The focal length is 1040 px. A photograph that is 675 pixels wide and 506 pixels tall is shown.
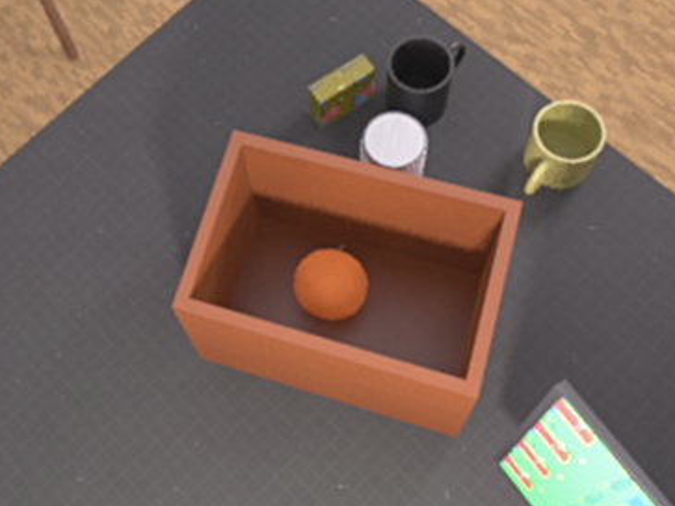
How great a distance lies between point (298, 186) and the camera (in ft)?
3.79

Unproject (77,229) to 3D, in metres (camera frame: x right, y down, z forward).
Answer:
(-0.327, -0.027, 1.289)

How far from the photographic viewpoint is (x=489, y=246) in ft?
3.82

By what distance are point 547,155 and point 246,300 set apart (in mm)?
388

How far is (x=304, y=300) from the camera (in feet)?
3.92

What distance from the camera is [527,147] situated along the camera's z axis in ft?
4.24

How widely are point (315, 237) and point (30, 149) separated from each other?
1.291 ft

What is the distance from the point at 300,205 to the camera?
1211mm

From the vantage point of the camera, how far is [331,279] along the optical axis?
1.18 meters

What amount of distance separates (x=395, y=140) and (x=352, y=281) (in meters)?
0.17

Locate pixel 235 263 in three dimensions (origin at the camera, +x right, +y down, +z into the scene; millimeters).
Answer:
(-119, 13, 1222)

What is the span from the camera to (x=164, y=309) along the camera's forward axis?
1.26m

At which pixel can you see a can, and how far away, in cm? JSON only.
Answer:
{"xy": [395, 144], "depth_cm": 120.1}

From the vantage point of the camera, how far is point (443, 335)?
1.24m

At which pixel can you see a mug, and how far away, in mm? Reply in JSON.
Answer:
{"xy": [421, 71], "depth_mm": 1337}

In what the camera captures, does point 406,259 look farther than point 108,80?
No

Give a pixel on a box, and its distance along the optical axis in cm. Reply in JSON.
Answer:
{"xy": [341, 92], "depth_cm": 126.9}

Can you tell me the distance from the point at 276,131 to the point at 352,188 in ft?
0.81
